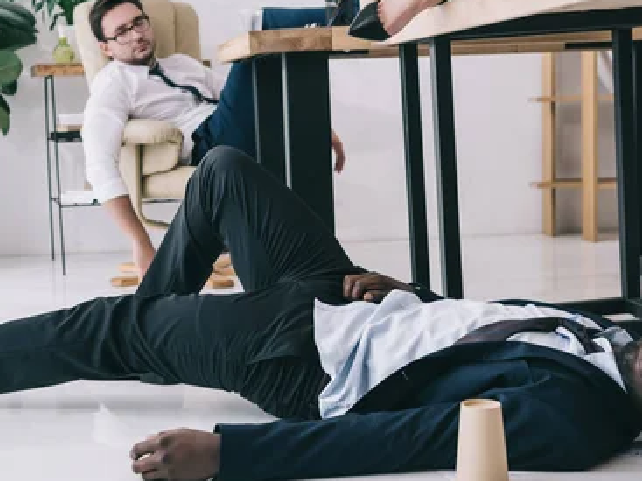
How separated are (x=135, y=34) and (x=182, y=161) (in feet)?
1.50

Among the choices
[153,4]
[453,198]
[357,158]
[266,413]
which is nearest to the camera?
[266,413]

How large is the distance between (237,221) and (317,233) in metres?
0.15

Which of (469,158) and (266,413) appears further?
(469,158)

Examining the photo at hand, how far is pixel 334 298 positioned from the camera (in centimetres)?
183

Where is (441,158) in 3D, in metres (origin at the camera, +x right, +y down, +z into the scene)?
(0.26, -0.18, 2.39)

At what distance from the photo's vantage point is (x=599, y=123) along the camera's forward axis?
5.05 meters

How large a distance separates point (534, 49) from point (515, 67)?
6.19 feet

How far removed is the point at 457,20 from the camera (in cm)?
212

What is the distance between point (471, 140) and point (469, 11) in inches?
116

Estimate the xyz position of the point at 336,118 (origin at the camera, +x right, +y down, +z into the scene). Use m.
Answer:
(0.07, -0.53, 4.86)

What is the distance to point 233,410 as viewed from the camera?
2.07 m

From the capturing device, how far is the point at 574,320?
1711 millimetres

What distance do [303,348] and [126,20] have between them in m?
2.18

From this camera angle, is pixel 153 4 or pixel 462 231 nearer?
pixel 153 4

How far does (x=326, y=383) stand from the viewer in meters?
1.75

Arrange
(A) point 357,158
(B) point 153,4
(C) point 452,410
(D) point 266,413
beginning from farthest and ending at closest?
(A) point 357,158
(B) point 153,4
(D) point 266,413
(C) point 452,410

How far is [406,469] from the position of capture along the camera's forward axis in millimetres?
1617

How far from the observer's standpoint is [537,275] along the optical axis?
375 cm

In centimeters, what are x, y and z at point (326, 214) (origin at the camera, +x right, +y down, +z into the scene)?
(1, -7, 281)

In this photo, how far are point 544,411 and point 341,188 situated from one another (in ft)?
11.0

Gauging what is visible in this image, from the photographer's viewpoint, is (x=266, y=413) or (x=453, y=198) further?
(x=453, y=198)

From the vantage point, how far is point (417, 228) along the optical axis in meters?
2.59
